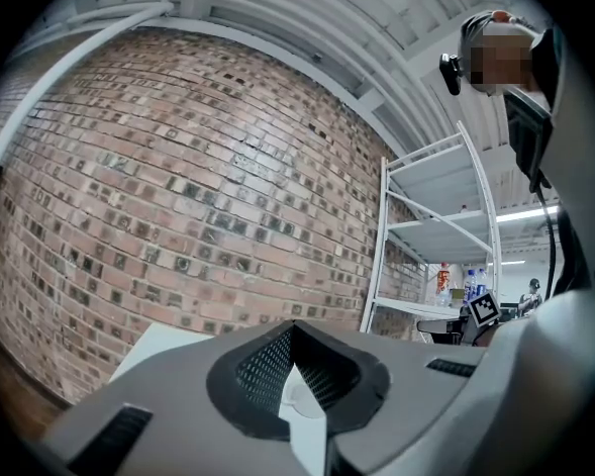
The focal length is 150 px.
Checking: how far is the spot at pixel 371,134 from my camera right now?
1.053 m
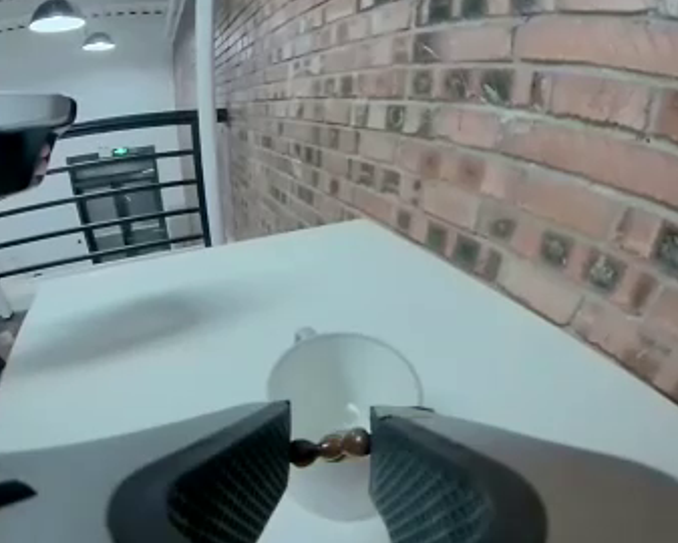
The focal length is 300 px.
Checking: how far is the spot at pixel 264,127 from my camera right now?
1.084 m
